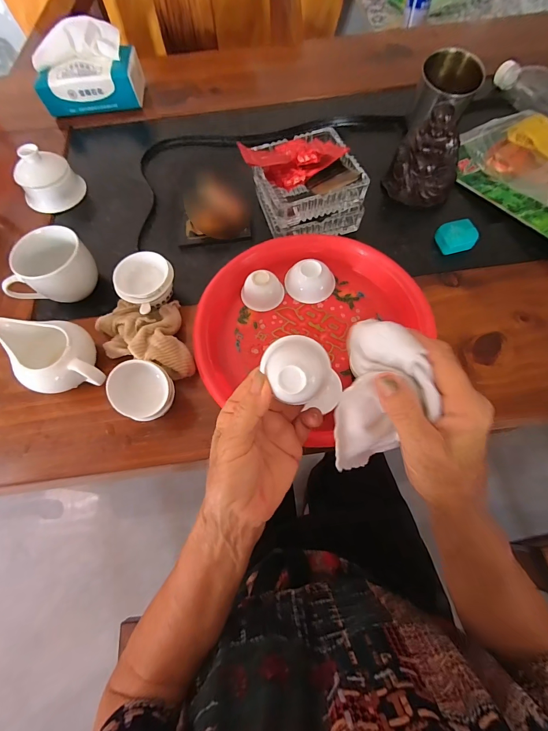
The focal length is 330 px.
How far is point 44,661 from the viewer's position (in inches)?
34.07

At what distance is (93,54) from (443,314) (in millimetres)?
675

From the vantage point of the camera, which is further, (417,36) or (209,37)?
(209,37)

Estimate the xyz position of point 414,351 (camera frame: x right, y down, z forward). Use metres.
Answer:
(0.092, -0.009, 0.216)

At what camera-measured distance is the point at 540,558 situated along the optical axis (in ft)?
1.86

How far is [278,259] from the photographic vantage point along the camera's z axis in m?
0.41

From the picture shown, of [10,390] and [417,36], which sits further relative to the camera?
[417,36]

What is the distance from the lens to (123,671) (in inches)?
10.45

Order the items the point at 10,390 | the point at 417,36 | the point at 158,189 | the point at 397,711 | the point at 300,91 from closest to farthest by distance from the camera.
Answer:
the point at 397,711, the point at 10,390, the point at 158,189, the point at 300,91, the point at 417,36

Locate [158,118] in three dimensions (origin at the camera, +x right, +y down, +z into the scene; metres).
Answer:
(-0.205, -0.436, 0.586)

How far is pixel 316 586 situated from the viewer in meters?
0.35

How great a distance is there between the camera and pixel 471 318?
1.277 feet

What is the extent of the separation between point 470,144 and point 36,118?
854 millimetres

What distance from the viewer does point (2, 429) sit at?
1.196ft

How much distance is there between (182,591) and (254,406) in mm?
158

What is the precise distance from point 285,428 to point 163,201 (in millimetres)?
413

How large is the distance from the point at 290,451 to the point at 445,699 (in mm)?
179

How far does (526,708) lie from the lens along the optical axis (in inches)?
7.80

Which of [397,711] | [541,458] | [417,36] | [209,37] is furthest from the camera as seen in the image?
[209,37]

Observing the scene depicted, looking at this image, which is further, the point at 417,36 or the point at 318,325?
the point at 417,36

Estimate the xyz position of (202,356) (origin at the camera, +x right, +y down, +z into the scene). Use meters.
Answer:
(-0.077, -0.010, 0.352)

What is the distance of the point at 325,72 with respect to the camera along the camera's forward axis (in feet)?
1.99

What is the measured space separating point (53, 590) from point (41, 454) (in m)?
0.87
